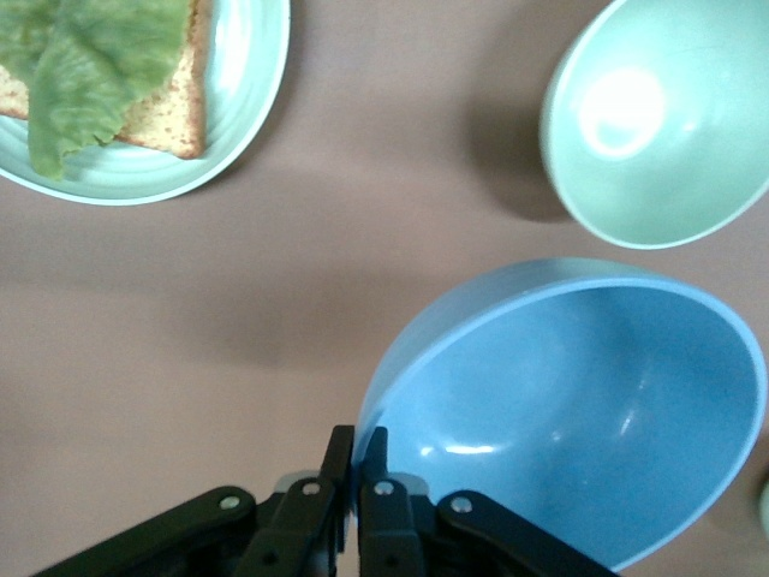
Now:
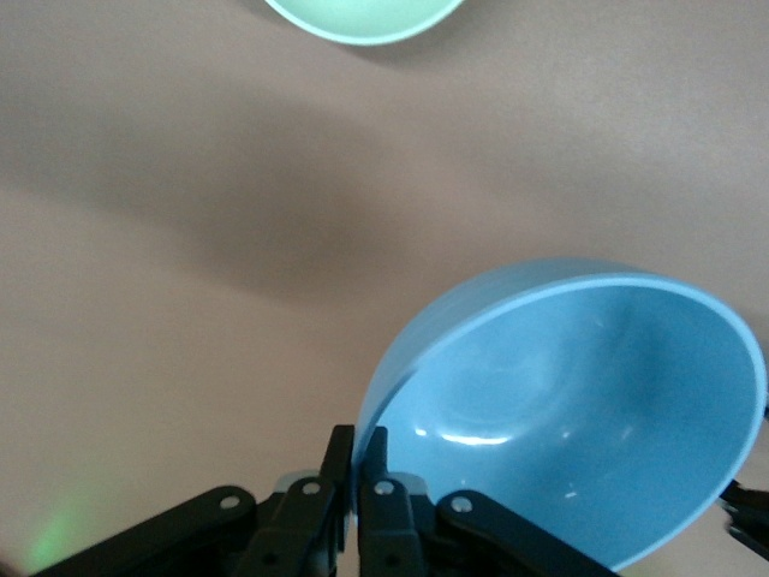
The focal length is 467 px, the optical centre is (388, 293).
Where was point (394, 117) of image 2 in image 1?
[649, 270]
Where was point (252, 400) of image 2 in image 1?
hidden
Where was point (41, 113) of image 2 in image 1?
[348, 337]
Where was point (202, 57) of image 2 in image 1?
[484, 262]
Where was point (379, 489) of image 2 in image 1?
on the gripper
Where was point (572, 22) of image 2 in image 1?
out of view
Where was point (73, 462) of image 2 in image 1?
out of view
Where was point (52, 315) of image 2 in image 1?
hidden
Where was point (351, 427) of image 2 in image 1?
on the gripper
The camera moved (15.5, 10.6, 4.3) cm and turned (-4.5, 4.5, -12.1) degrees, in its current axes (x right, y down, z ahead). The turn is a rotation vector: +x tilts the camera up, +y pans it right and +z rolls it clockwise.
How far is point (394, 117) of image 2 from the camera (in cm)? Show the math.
In image 1: (649, 270)
Lens distortion: small
Without the rotation = (649, 270) rotated by (4.5, -4.5, 12.1) degrees = (606, 285)
Disparity in x = 606 - 394 = 212 px
Pixels from centre = 606 - 388 = 218 px
Depth = (focal length · move right - pixels from centre · move ahead) / disparity = (467 · 15.5 - 218 · 4.3) / 212 = (7238.5 - 937.4) / 212 = 6301.1 / 212 = 29.7 cm
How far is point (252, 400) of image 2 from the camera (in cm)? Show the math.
In image 1: hidden, so can't triangulate
Depth ≈ 40.2 cm
